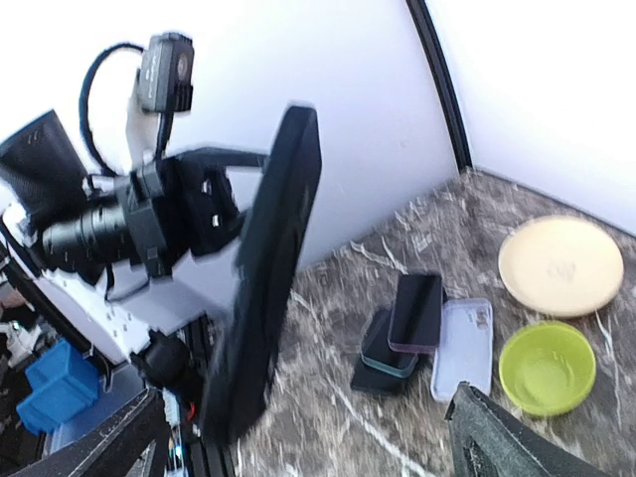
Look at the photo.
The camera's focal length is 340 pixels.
What's the horizontal offset of the green bowl near 547,367 from the tool tip in this view? Roughly is fine.
Answer:
Right: 28 centimetres
What's the horizontal offset of the blurred phone near 263,288 from the tool tip in this view? Roughly is fine.
Answer:
Left: 2 centimetres
What's the horizontal offset of the lavender phone case near 464,348 from the tool tip in this view? Roughly is fine.
Answer:
Right: 21 centimetres
How far forward, along the gripper's axis, is the blurred phone near 263,288 from the tips of the jaws? Roughly is fine.
Answer:
5 centimetres
